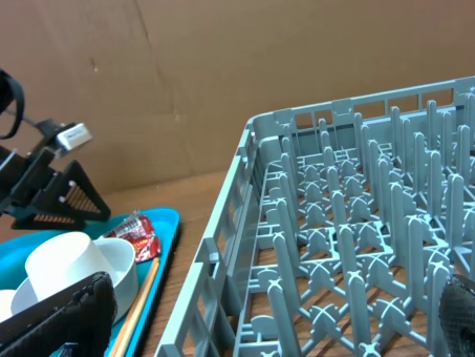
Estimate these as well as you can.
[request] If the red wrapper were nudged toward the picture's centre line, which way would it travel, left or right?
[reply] right
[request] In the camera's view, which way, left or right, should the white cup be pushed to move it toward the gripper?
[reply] right
